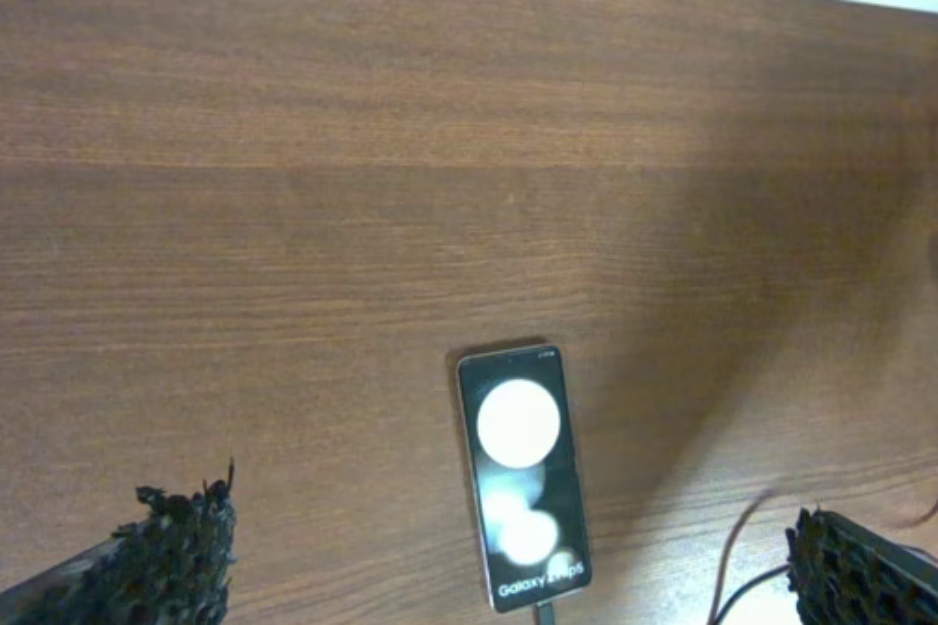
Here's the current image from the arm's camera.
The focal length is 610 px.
1. What does the phone @ (520, 441) measure across?
7.0 centimeters.
2. Measure longest side of the phone @ (520, 441).
16.5 centimeters.
